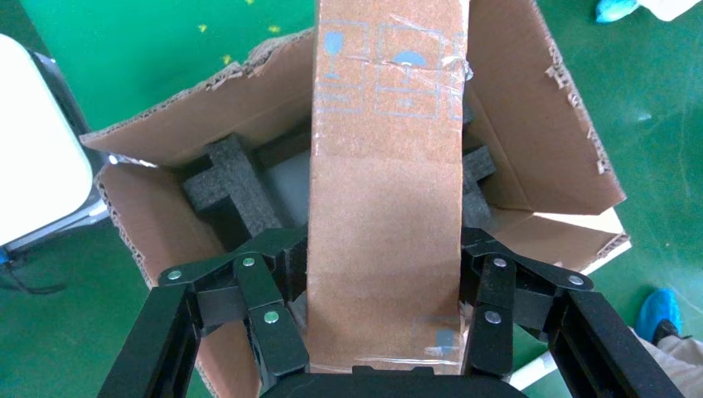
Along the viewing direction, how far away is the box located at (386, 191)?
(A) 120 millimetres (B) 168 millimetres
(A)
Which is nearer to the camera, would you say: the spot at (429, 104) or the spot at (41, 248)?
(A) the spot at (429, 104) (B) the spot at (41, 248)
(A)
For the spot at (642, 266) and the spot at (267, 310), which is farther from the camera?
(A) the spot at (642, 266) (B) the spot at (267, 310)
(A)
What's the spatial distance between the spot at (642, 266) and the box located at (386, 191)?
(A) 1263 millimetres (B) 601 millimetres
(A)
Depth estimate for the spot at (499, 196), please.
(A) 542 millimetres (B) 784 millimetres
(A)
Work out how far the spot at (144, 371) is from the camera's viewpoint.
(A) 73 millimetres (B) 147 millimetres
(A)
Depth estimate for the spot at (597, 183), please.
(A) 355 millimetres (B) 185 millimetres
(A)
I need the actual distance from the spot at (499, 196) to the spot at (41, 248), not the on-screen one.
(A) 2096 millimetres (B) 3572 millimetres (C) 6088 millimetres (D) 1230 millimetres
(D)
